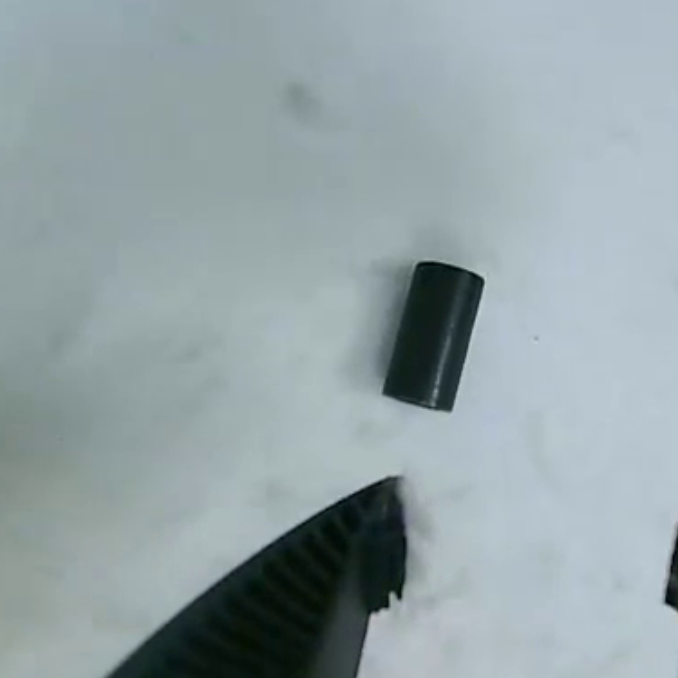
What would you say the width of the black sleeve is? [metres] Reply in plain English.
Answer:
To fit around the black sleeve, the fingers should spread 0.017 metres.
From end to end, how long is the black sleeve? [metres] Reply in plain English.
Answer:
Taking its longest dimension, the black sleeve measures about 0.033 metres.
What's the camera depth reading for the black sleeve? [metres] Reply in plain English.
Answer:
The estimated depth of the black sleeve from the camera is 0.187 metres.
